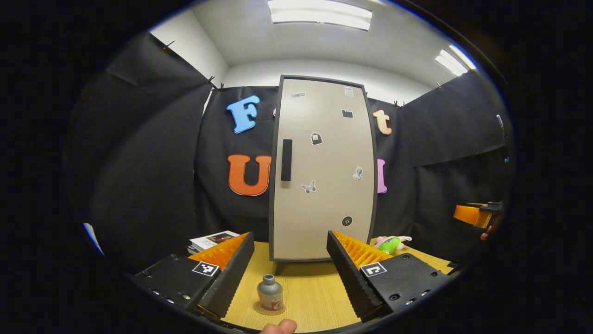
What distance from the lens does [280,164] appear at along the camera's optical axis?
490 millimetres

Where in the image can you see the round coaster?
[269,312]

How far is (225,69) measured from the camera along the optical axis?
4.706ft

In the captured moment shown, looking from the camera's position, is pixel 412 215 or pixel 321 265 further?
pixel 412 215

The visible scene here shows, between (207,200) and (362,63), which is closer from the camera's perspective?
(207,200)

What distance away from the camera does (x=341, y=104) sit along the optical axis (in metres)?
0.527

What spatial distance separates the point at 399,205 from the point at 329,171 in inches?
34.88

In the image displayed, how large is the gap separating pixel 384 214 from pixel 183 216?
141.7 centimetres

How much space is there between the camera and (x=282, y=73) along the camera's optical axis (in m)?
1.439

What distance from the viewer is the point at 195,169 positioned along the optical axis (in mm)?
855

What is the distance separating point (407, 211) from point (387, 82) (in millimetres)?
1790

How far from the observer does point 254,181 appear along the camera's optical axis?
891mm

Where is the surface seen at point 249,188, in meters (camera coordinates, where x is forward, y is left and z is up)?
(0.881, 0.287, -0.144)

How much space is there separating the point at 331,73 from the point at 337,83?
1.257m

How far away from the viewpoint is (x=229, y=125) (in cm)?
96.6

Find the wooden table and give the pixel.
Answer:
(315, 292)

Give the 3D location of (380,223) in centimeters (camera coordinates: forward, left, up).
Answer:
(91.9, -64.4, -47.9)

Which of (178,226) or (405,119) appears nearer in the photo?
(178,226)

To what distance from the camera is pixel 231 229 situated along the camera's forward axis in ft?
2.774
